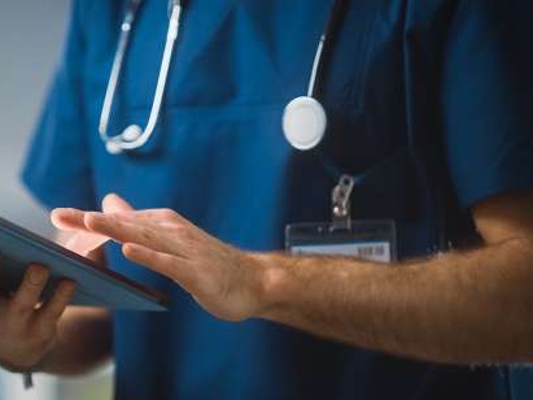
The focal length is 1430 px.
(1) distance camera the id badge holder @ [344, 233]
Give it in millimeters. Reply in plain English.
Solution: The id badge holder @ [344, 233] sits 1199 mm from the camera.
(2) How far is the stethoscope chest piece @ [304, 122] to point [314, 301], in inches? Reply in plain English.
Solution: The estimated distance from point [314, 301] to the stethoscope chest piece @ [304, 122] is 6.7 in.
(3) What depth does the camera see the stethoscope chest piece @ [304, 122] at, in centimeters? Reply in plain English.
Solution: The distance between the lens and the stethoscope chest piece @ [304, 122] is 118.1 cm.
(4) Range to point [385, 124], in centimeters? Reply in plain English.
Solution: Point [385, 124] has a depth from the camera of 119.2 cm.
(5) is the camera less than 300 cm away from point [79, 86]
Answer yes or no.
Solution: yes
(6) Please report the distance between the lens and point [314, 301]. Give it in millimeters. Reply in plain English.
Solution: Point [314, 301] has a depth from the camera of 1090 mm.
